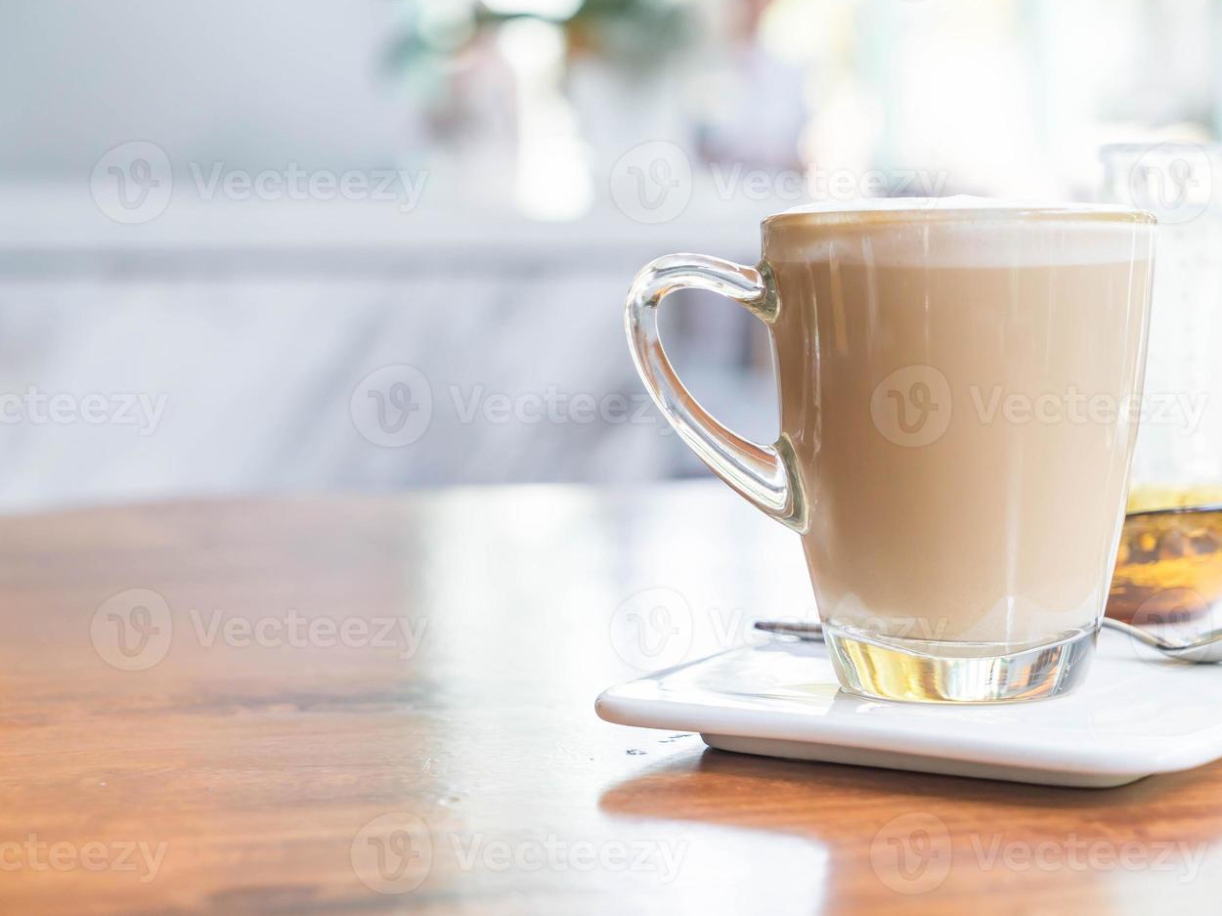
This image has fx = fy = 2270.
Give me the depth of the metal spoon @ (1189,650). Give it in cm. 50.0
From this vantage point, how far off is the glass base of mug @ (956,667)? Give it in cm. 46.7
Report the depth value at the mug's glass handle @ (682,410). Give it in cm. 50.3
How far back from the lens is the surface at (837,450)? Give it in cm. 48.0
